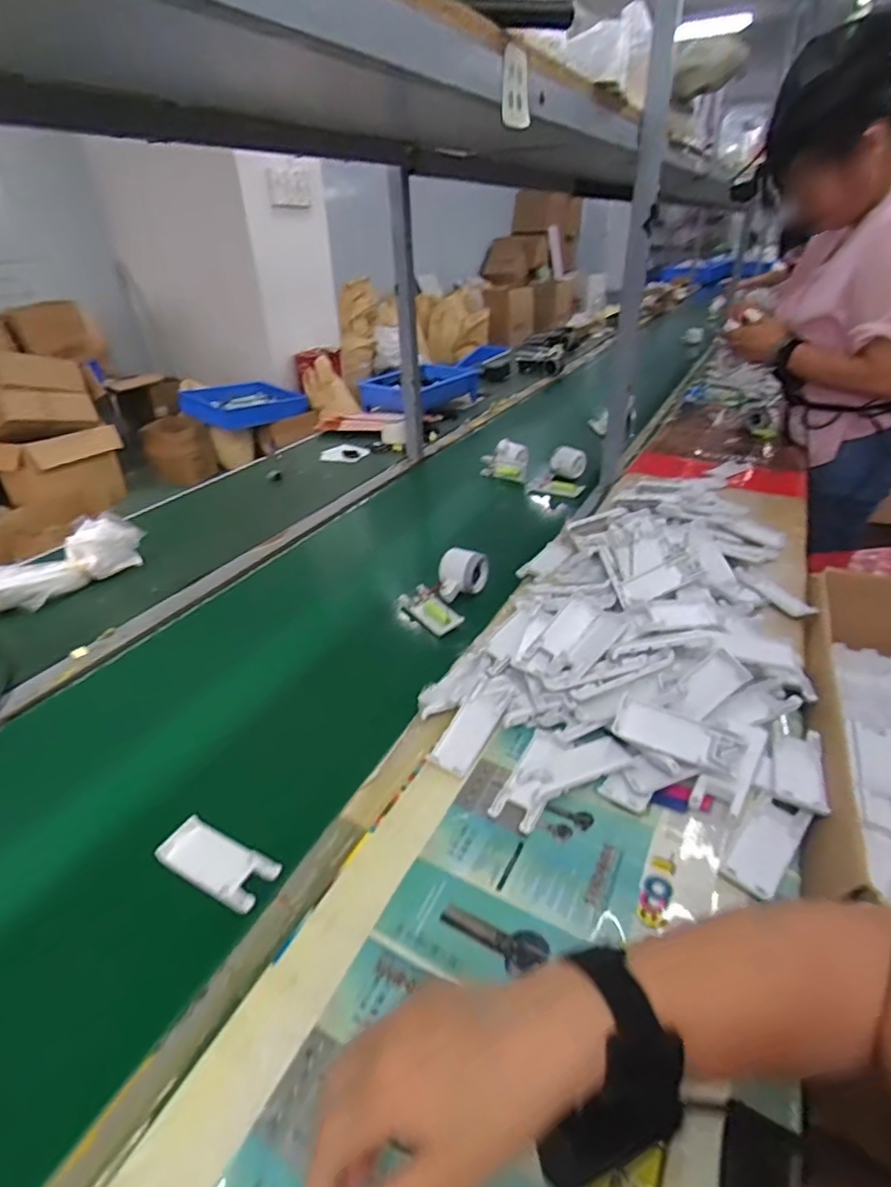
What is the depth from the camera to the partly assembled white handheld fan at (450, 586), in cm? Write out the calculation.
Opposite edges: (412, 625), (485, 554)
Physical size parallel to the image plane ~ 13.9 cm
Size in the image = sqrt((485 - 412)**2 + (625 - 554)**2) = 102 px
Focal length ~ 570 px
Depth = focal length * physical size / size in the image = 570 * 13.9 / 102 = 77.7 cm
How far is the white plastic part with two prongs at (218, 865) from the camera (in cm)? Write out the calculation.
Opposite edges: (160, 844), (256, 904)
Physical size parallel to the image plane ~ 9.3 cm
Size in the image = sqrt((256 - 160)**2 + (904 - 844)**2) = 113 px
Depth = focal length * physical size / size in the image = 570 * 9.3 / 113 = 46.9 cm
